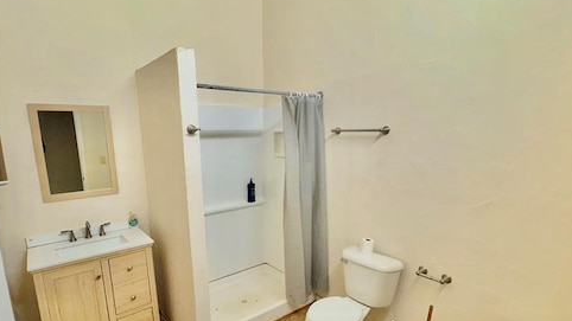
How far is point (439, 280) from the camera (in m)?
1.85
